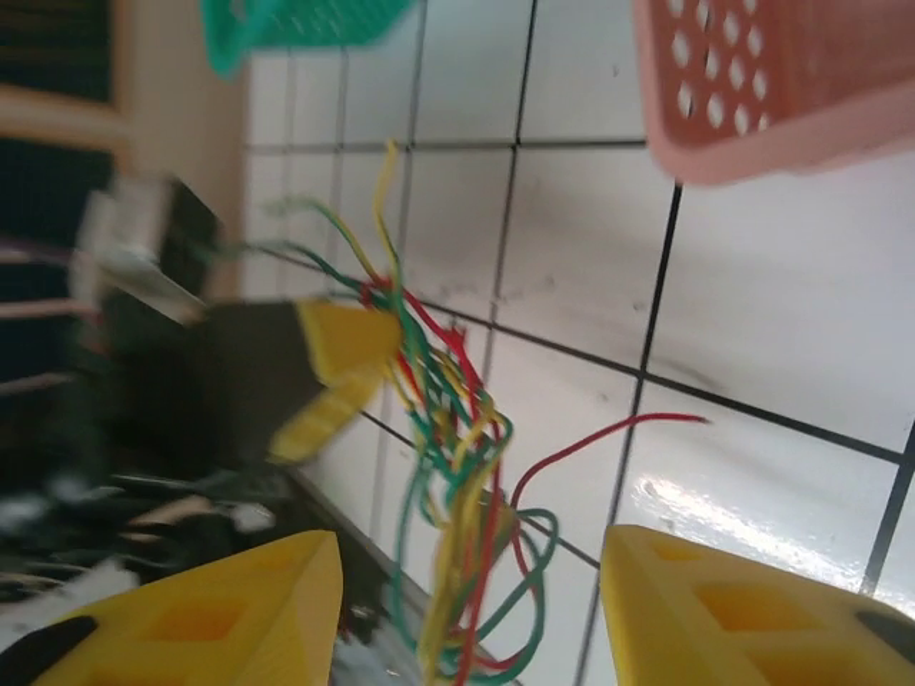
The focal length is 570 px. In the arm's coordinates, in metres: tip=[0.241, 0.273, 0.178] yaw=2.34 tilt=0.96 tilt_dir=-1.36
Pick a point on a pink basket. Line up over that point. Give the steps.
Pink basket: pixel (758, 86)
Where the gripper would land: (832, 435)
Gap right in the picture: about -0.012 m
Gap up in the picture: about 0.120 m
Picture right, in the arm's axes = (cos(yaw), sin(yaw)) = (cos(2.34), sin(2.34)) = (-0.696, 0.718)
Picture up, in the arm's axes = (-sin(yaw), cos(yaw)) = (-0.718, -0.696)
Move = gap right * picture right + gap up * picture up = -0.012 * (-0.696, 0.718) + 0.120 * (-0.718, -0.696) = (-0.078, -0.092) m
New position = tip + move = (0.241, 0.273) + (-0.078, -0.092) = (0.163, 0.181) m
Distance to move = sqrt((-0.078)^2 + (-0.092)^2) = 0.121 m
Already lined up (within 0.02 m)? 0.121 >= 0.02, so no
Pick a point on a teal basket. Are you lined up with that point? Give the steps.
Teal basket: pixel (300, 29)
Where the gripper would land: (832, 435)
Gap right in the picture: about -0.251 m
Gap up in the picture: about 0.228 m
Picture right, in the arm's axes = (cos(yaw), sin(yaw)) = (cos(2.34), sin(2.34)) = (-0.696, 0.718)
Picture up, in the arm's axes = (-sin(yaw), cos(yaw)) = (-0.718, -0.696)
Move = gap right * picture right + gap up * picture up = -0.251 * (-0.696, 0.718) + 0.228 * (-0.718, -0.696) = (0.011, -0.339) m
New position = tip + move = (0.241, 0.273) + (0.011, -0.339) = (0.252, -0.066) m
Distance to move = sqrt(0.011^2 + (-0.339)^2) = 0.339 m
Lined up (within 0.02 m)? 0.339 >= 0.02, so no
